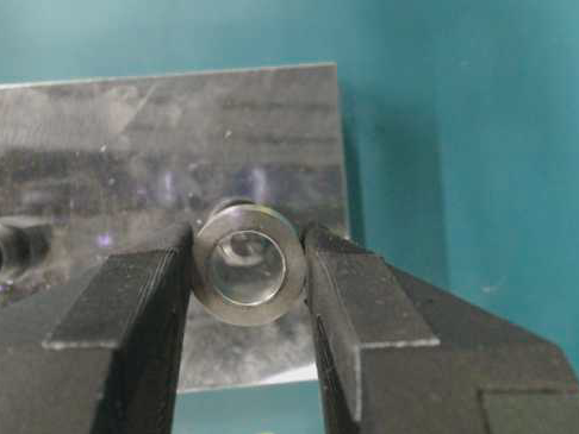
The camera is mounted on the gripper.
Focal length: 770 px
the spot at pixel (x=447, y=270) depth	27.3 centimetres.
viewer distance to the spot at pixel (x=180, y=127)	23.6 centimetres.
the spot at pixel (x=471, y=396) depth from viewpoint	8.1 centimetres.
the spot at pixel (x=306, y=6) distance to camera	26.3 centimetres.
